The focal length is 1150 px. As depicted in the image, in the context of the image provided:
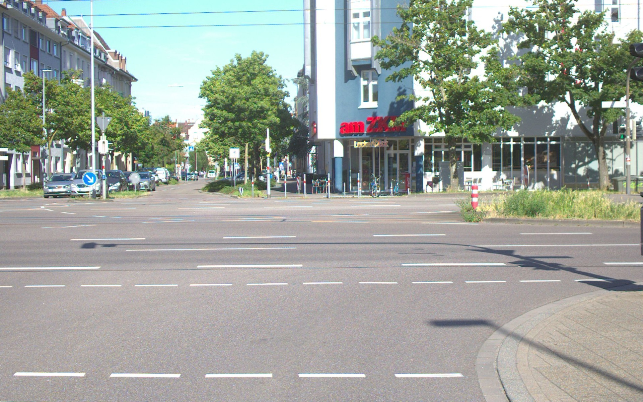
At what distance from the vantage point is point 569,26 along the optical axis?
55.9 m

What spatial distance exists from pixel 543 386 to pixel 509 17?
54.3 meters

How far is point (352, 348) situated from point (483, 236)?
1337cm

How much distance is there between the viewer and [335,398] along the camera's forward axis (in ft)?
26.0

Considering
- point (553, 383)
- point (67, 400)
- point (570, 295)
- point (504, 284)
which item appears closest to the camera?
point (67, 400)

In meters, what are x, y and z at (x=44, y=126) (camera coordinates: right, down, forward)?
(-17.76, -4.50, 74.22)

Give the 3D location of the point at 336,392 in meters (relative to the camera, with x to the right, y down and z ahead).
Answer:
(0.12, 1.38, 8.14)

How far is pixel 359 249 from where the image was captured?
65.5 feet

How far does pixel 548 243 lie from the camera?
20.8 m

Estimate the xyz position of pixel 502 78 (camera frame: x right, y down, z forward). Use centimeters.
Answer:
(806, -517, 5039)

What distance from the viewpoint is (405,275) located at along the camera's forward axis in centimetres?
1578

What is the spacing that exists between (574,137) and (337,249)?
145ft

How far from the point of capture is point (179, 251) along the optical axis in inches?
784

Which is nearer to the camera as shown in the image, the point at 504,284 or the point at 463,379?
the point at 463,379

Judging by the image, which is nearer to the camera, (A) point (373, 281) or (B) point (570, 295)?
(B) point (570, 295)

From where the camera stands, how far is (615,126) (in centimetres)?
5638

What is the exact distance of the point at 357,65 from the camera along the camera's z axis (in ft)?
205

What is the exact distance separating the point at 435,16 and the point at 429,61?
2464mm

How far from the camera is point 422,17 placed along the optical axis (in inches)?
2014

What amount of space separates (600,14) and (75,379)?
48.8 metres

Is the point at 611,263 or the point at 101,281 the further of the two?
the point at 611,263

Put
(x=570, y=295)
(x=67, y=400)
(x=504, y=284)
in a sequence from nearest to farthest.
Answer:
(x=67, y=400), (x=570, y=295), (x=504, y=284)

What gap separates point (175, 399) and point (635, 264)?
35.8 ft
